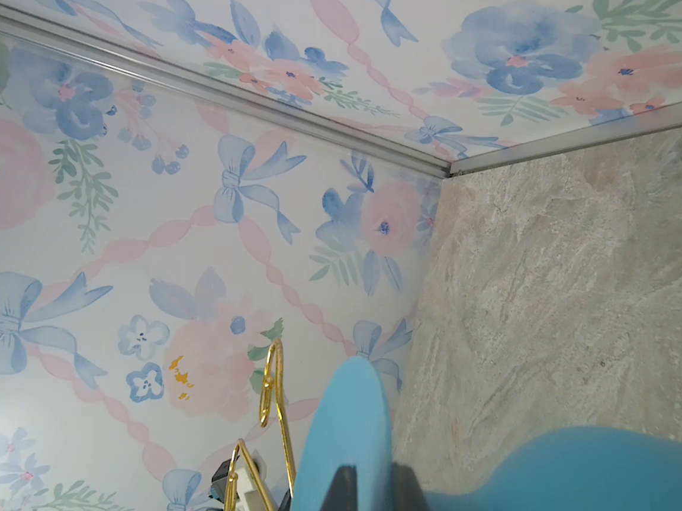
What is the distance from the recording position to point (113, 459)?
2.253 feet

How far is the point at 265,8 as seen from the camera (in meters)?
0.442

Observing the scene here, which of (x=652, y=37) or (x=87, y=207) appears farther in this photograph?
(x=87, y=207)

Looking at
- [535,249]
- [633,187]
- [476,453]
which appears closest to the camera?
[633,187]

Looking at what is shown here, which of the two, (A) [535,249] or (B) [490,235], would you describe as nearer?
(A) [535,249]

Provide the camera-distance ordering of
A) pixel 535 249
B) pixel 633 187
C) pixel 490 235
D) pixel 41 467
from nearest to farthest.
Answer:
pixel 633 187 < pixel 535 249 < pixel 490 235 < pixel 41 467

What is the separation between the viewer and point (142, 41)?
611mm

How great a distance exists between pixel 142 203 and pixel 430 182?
53.4cm

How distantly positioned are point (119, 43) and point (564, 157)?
0.660 m

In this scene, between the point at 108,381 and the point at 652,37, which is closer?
the point at 652,37

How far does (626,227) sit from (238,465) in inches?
18.49

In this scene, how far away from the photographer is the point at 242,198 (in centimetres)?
72.9

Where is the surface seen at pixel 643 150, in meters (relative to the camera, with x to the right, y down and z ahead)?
(0.310, -0.101, 0.384)

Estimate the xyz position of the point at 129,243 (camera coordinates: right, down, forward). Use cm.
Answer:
(-34.0, -1.8, 68.0)

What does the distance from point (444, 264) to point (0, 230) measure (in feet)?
2.272

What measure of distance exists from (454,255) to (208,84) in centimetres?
49.5

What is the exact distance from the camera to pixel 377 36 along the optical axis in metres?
0.432

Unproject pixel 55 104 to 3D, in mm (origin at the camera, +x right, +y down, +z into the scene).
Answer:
(-433, -216, 650)

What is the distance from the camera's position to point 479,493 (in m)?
0.123

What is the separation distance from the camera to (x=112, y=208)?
672 millimetres

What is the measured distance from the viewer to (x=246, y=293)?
0.736 m

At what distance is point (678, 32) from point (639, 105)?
0.117 m

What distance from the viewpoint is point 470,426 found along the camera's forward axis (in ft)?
1.837
